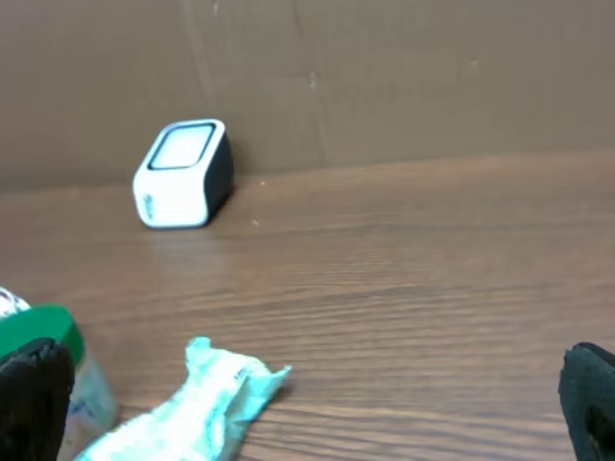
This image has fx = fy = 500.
Prompt: gripper-frame offset to the green packet? (in metres) Number only. Count left and down and forward as positive.
Response: (0.075, 0.170, 0.122)

